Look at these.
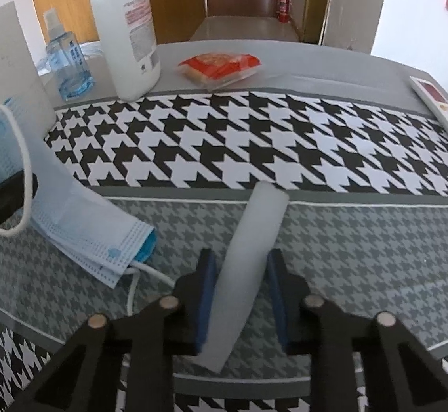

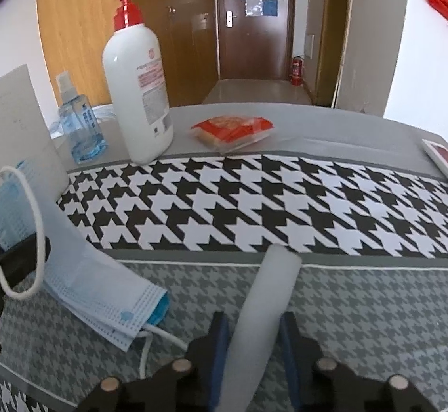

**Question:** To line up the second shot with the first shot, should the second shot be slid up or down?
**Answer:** up

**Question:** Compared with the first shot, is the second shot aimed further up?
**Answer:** yes

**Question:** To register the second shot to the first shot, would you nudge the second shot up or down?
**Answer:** up

